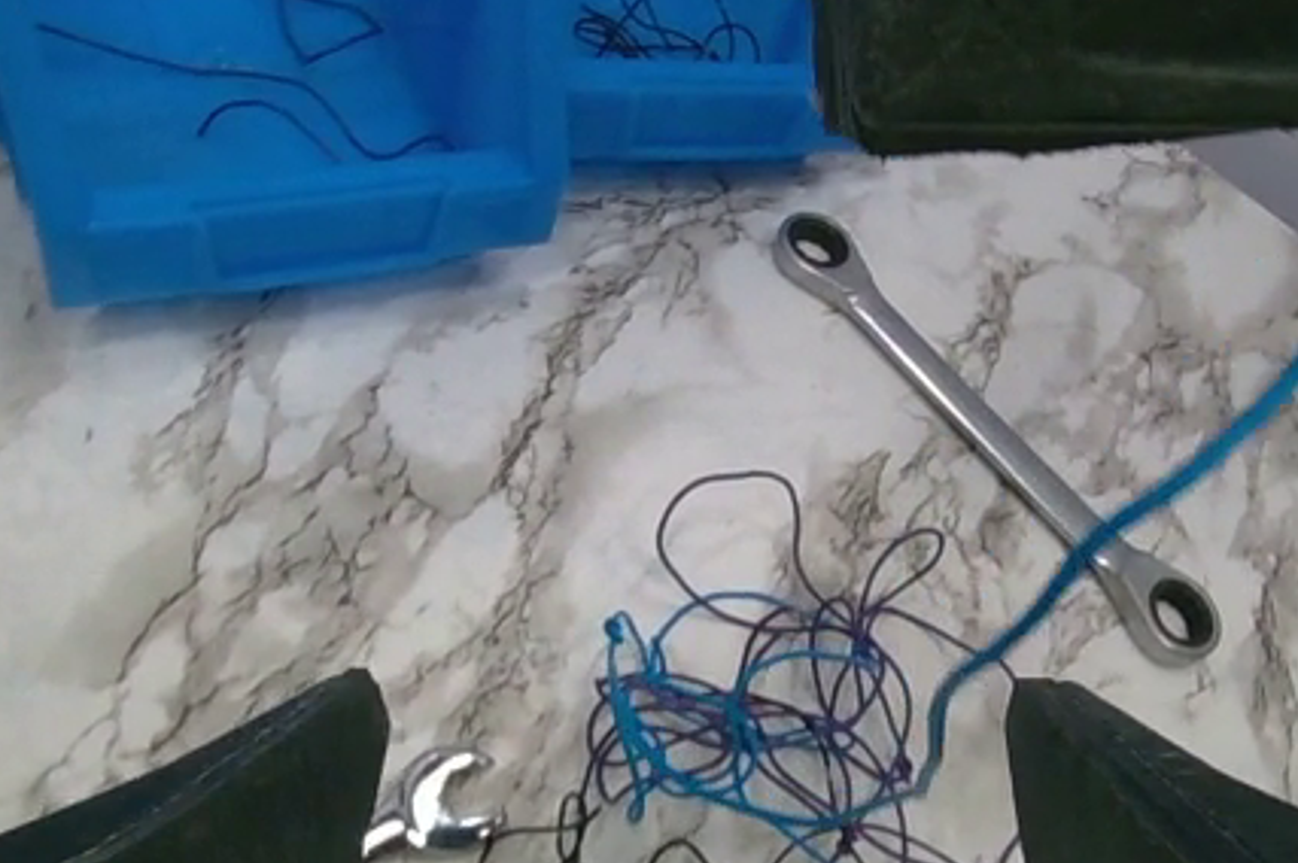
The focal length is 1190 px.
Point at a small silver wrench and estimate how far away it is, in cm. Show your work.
Location: (417, 821)
Edges: (423, 756), (434, 850)
Span in the image = √((434 − 423)² + (850 − 756)²) = 95 px
Physical span ≈ 2.6 cm
Depth = focal length × physical span / span in the image = 1190 × 2.6 / 95 = 32.6 cm
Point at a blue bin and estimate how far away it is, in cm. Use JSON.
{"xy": [357, 123], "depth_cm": 42.4}
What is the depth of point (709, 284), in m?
0.455
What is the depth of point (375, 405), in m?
0.380
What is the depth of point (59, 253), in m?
0.316
